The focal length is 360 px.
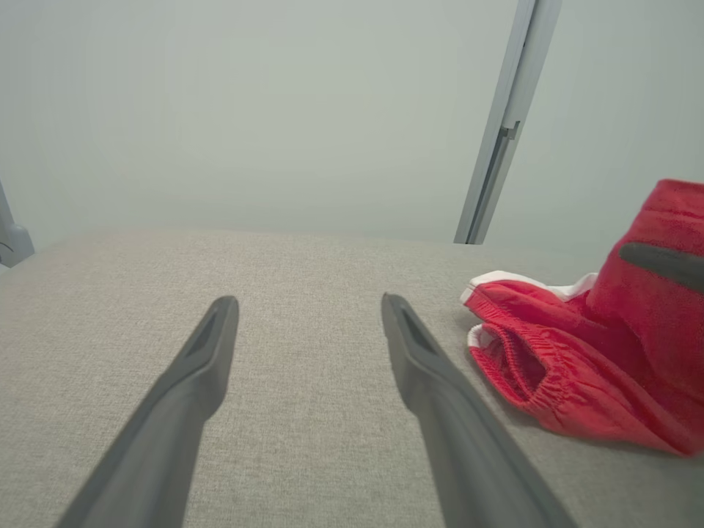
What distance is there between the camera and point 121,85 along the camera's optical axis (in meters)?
0.616

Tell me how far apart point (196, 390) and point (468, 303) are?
0.262 metres

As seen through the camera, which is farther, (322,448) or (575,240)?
(575,240)

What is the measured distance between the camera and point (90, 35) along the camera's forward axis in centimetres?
57.4

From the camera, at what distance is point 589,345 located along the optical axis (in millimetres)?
243

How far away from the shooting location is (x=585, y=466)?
0.219 meters

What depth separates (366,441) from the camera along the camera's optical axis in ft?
0.700

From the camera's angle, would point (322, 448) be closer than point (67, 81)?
Yes

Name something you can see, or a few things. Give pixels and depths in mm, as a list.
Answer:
- waistband (532,366): 253 mm

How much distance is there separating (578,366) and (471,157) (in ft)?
1.971

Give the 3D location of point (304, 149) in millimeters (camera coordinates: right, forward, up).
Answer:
(-94, 713, 225)

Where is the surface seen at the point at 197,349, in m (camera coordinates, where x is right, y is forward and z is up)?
(-0.036, 0.080, -0.020)

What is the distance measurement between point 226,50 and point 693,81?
0.866 meters

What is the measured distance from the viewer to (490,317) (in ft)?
0.916

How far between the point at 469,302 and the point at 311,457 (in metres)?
0.173

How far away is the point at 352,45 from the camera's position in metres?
0.642

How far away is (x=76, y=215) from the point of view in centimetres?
71.5

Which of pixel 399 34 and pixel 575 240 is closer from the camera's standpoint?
pixel 399 34
